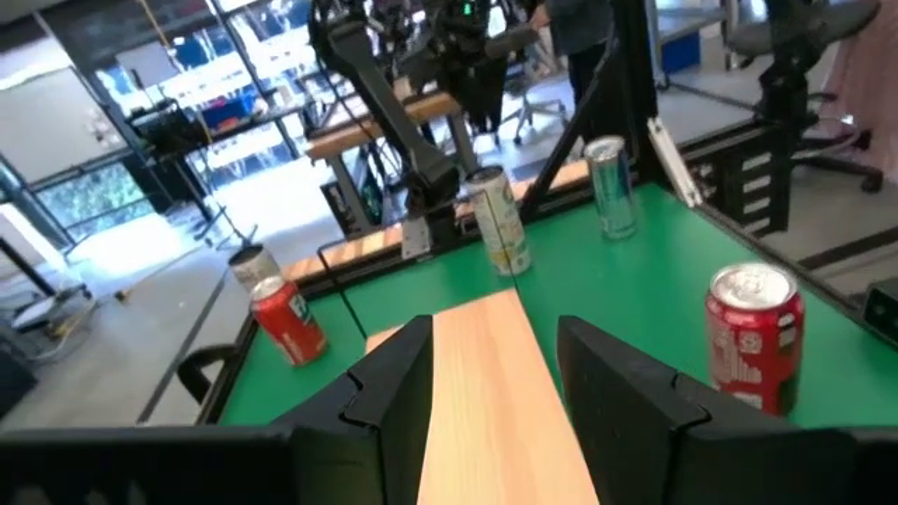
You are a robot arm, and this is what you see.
| tool tip to the board at (x=483, y=349) along axis | 33.5 centimetres. |
